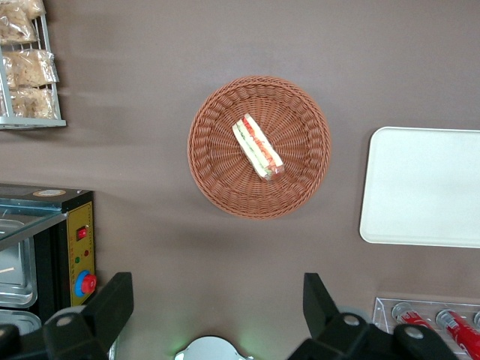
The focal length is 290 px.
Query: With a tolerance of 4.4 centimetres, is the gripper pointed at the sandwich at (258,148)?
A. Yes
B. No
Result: B. No
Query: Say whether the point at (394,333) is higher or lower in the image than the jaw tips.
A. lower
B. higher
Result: A. lower
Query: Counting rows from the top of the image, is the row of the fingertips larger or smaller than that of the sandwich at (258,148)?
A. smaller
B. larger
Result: B. larger
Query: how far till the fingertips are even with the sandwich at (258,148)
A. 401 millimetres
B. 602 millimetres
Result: A. 401 millimetres
